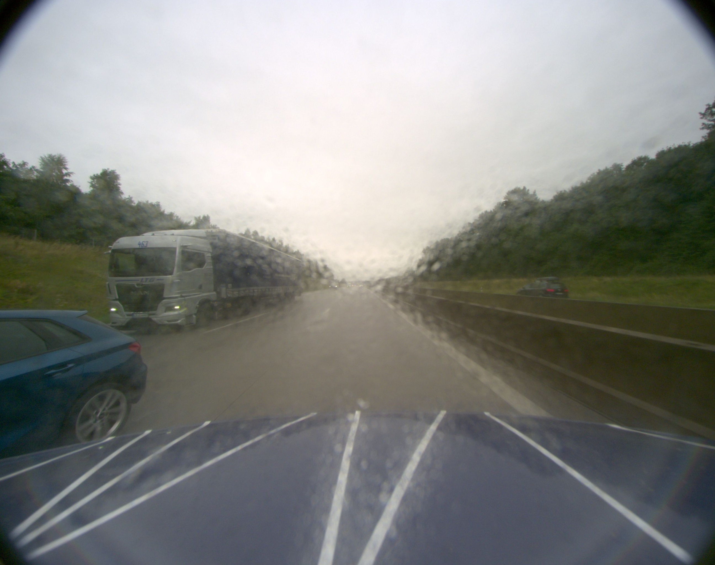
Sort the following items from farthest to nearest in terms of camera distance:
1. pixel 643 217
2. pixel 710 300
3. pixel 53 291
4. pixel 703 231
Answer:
pixel 643 217 → pixel 703 231 → pixel 710 300 → pixel 53 291

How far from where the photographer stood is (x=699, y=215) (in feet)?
102

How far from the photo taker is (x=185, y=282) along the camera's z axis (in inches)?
340

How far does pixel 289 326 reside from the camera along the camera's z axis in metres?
9.88

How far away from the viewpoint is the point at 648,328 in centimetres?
487

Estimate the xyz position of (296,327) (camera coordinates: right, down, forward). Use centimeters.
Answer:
(-242, 163, 972)

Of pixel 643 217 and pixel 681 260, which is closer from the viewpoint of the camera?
pixel 681 260

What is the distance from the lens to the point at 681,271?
99.0 feet

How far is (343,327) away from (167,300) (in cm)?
599

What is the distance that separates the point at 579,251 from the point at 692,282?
2673 cm

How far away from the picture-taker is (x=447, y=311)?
7757 millimetres

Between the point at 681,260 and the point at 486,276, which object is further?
the point at 486,276

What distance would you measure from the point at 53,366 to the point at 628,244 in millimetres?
54741

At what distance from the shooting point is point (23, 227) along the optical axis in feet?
106

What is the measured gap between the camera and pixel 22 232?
28.4 m

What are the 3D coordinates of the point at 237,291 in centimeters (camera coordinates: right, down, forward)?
(-588, 28, 1215)

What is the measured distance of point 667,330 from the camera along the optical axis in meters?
4.57

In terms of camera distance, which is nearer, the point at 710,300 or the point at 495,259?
the point at 710,300

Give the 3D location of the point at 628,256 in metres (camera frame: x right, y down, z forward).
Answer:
(40.69, -4.26, 37.86)

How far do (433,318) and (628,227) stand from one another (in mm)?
47672

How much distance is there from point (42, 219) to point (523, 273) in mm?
83192

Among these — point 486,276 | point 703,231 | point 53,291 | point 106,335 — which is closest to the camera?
point 106,335

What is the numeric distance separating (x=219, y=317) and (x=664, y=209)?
57.3 m
